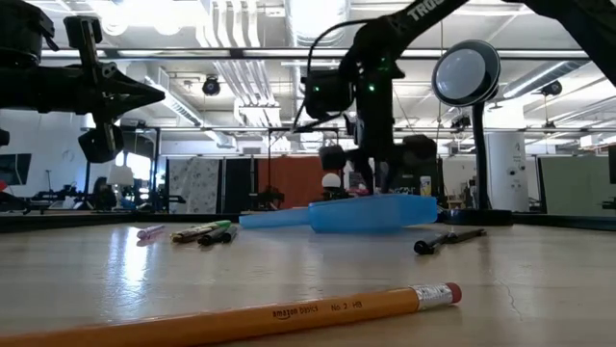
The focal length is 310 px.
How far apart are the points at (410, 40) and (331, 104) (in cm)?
15.7
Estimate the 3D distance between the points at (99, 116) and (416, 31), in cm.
46.6
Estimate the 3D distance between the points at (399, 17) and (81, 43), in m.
0.423
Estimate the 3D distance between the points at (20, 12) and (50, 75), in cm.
9.1
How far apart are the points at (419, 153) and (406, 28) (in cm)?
18.8
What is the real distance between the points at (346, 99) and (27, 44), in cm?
42.7
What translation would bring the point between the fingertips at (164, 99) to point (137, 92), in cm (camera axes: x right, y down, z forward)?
-2.4, -0.4, -2.5
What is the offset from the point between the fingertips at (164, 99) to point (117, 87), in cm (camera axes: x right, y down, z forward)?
-4.2, -0.7, -3.8
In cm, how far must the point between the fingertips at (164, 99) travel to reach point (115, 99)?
6.3
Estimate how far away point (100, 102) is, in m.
0.422
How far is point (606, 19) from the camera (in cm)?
39.2
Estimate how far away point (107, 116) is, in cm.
41.3
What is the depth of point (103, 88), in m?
0.397
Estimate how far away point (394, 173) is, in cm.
51.4
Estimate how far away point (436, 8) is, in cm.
45.5
